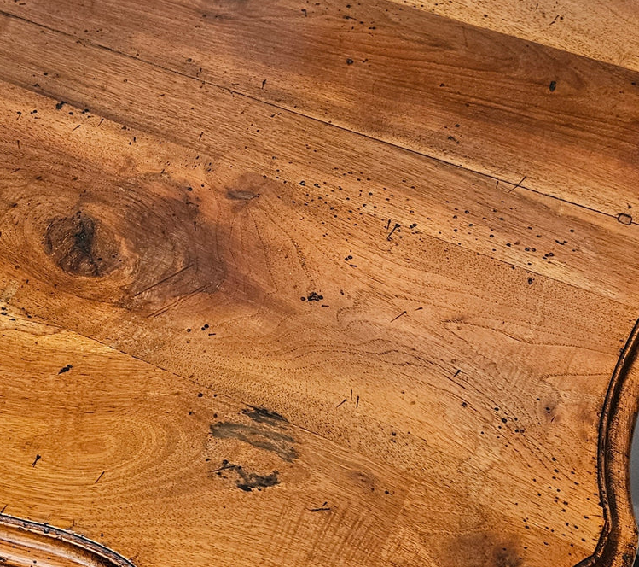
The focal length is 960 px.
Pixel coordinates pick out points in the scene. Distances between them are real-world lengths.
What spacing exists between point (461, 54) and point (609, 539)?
40 cm

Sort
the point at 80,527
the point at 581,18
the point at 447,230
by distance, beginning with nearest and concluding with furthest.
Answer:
the point at 80,527 < the point at 447,230 < the point at 581,18

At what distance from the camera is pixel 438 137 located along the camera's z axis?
2.36ft

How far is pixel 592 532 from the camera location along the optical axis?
52 centimetres

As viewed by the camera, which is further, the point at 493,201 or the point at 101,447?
the point at 493,201

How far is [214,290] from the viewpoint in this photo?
2.04 feet

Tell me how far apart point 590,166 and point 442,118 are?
0.11m

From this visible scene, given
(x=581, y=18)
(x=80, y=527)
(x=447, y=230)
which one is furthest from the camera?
(x=581, y=18)

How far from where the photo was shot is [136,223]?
0.65 m

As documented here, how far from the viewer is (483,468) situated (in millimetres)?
547

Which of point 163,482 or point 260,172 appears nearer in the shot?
point 163,482

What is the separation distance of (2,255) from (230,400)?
7.4 inches

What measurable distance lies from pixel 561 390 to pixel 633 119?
0.84 feet

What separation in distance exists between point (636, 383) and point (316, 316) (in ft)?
0.65

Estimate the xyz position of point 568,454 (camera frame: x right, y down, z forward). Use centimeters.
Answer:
(14, 10, 55)

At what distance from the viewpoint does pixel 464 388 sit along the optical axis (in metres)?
0.58

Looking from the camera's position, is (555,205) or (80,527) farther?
(555,205)

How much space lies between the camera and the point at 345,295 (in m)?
0.62

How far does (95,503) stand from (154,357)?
0.33 ft

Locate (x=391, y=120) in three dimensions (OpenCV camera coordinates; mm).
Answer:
(53, -121, 727)

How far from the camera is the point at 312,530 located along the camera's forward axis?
1.70 feet

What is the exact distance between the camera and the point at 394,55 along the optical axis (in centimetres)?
77

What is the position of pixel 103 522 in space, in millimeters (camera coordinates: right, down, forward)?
(-118, 131, 517)
